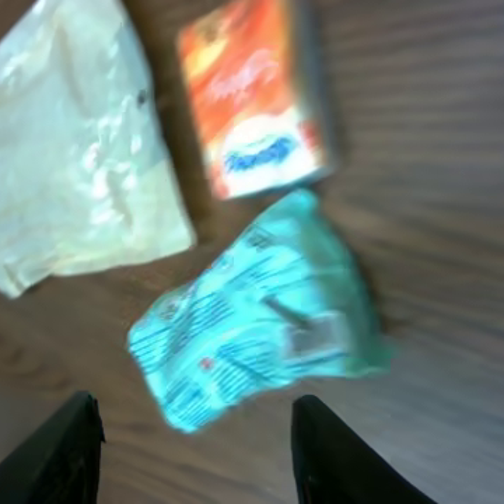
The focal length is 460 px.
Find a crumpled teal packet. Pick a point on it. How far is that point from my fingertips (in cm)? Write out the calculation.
Where the fingertips would meet: pixel (206, 417), depth ≈ 9.5 cm
Crumpled teal packet: pixel (254, 329), depth ≈ 19.9 cm
Ahead = object depth − fingertip depth = 19.9 − 9.5 = 10.4 cm
Right of the fingertips ≈ 2.1 cm
Down from the fingertips ≈ 0.0 cm
Total distance = √(ahead² + right² + down²) = √(10.4² + 2.1² + 0.0²) = 10.6 cm
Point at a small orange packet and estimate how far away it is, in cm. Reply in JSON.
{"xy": [254, 97], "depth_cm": 17.2}
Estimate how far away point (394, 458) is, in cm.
19.7
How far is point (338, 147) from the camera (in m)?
0.188
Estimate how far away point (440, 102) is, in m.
0.164
